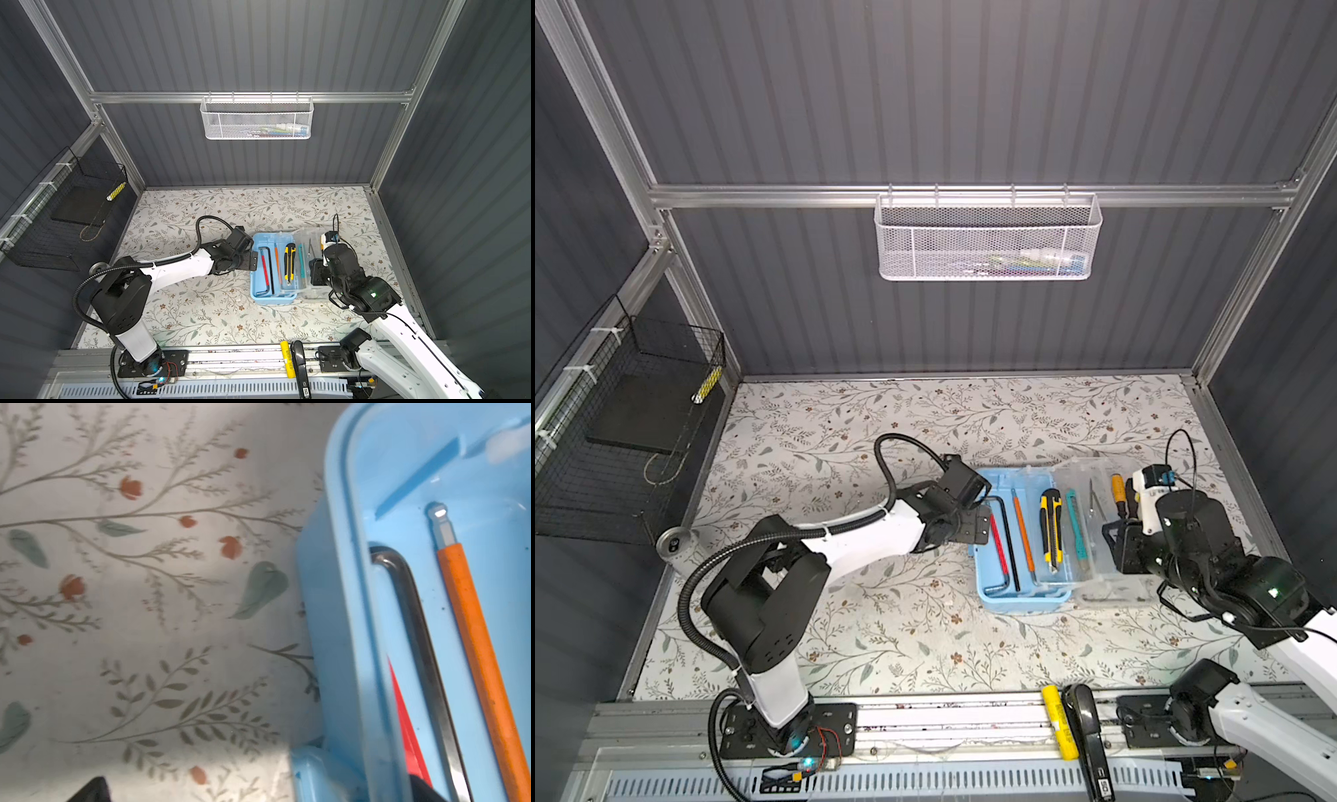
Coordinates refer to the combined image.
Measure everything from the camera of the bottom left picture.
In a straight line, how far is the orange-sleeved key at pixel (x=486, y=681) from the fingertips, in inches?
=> 5.3
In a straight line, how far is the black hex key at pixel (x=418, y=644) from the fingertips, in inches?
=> 4.3
